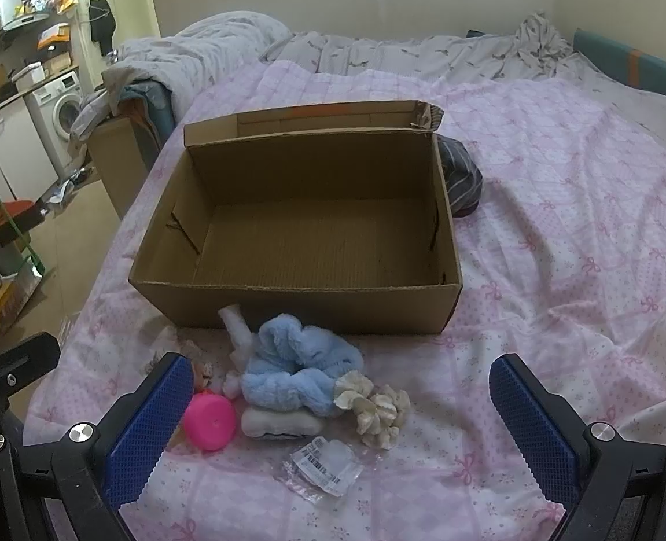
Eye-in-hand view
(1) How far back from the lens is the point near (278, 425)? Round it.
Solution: Roughly 9 inches
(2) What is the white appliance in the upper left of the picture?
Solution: A front-loading washing machine
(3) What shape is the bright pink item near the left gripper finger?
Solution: It is round.
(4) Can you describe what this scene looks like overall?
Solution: An open, empty box sits on a bed covered with a pale pink patterned sheet, with a small pile of soft accessories and a clear packet in front of it. Two dark gripper fingers with blue pads reach in from the lower left and right. A tiled floor and more household things can be seen at the left.
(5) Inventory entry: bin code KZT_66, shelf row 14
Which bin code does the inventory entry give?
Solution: The bin code is KZT_66.
